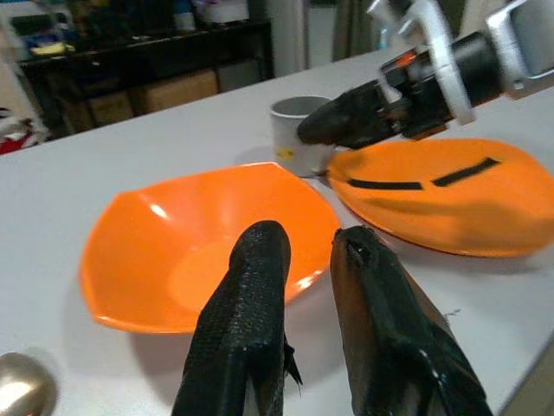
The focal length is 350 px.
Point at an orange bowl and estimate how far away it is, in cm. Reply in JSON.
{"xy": [209, 251], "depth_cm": 32.4}
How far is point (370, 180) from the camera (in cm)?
40.6
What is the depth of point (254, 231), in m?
0.088
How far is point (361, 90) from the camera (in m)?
0.266
